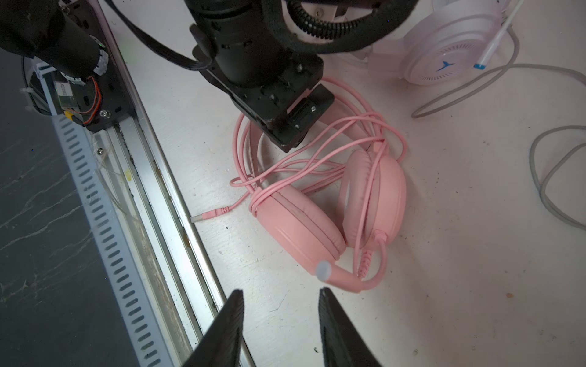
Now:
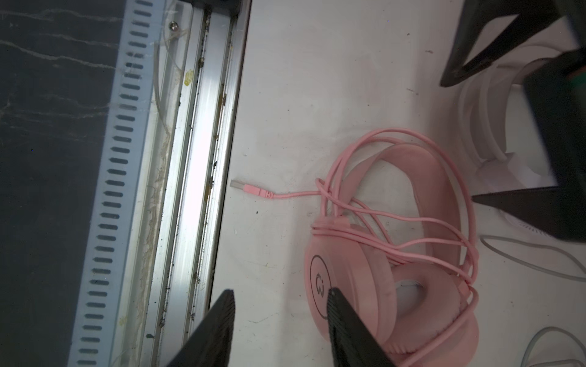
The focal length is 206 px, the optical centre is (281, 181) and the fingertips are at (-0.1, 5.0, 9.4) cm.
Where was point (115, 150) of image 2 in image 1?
[110, 256]
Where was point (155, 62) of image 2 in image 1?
[102, 181]
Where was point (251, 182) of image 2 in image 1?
[208, 210]
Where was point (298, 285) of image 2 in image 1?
[290, 258]
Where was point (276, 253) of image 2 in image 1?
[259, 246]
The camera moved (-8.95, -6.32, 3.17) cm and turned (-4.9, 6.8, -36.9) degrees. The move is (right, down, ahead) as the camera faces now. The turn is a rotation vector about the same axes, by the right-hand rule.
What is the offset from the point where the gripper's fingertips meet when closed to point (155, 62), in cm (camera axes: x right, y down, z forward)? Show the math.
Match in image 1: (102, 181)
Lens distortion: small
With the camera's turn undone = (102, 181) rotated by (4.9, -6.8, 36.9) degrees = (98, 32)
Disparity in x = 98 - 155 = -57 px
Pixels from centre = 98 - 281 = -183 px
Depth = (focal length · move right - pixels from centre · move ahead) / disparity = (206 · (-8.95) - (-183) · 3.17) / (-57) = (-1843.7 - (-580.11)) / (-57) = -1263.59 / (-57) = 22.2 cm
Right of the camera ≈ -13.6 cm
Down from the camera ≈ -12.1 cm
From the fingertips = (right, down, depth) - fingertips = (-13.6, -12.1, 22.2) - (-0.1, 5.0, 9.4) = (-13.5, -17.1, 12.8) cm
Is that point where the fingertips would close? no
